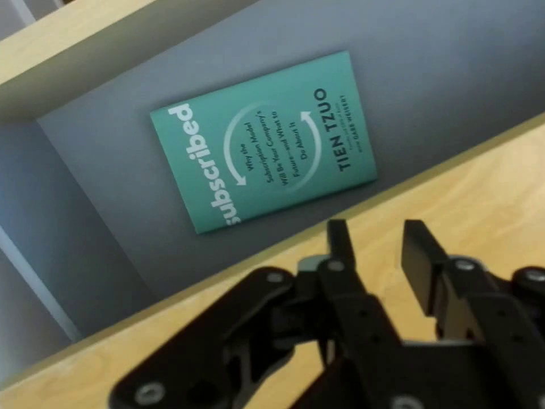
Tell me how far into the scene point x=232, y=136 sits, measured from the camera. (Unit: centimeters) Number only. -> 45
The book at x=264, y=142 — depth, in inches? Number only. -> 18
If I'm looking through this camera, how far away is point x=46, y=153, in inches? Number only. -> 18
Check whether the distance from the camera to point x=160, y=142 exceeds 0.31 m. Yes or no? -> yes
